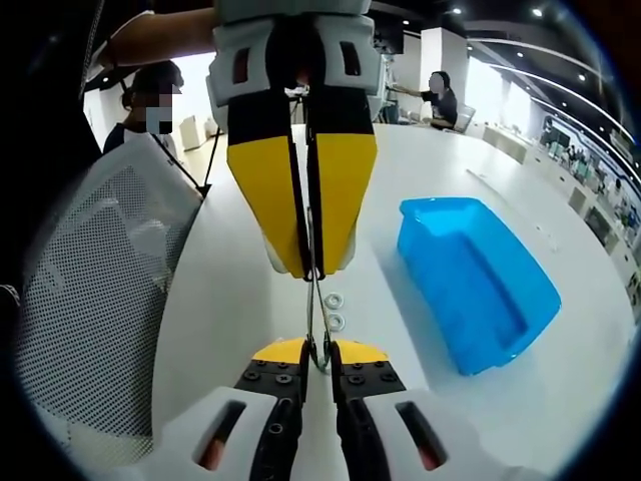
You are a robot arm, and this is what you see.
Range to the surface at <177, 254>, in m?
I'd say 0.235m.
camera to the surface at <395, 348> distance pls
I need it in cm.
Its depth is about 14.1cm.
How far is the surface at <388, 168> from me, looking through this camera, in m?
That's 0.377m.
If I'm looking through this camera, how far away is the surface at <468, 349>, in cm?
Around 11.0cm.
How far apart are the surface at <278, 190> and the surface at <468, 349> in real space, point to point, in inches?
About 6.1in, straight-line.
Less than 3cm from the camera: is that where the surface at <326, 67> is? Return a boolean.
False
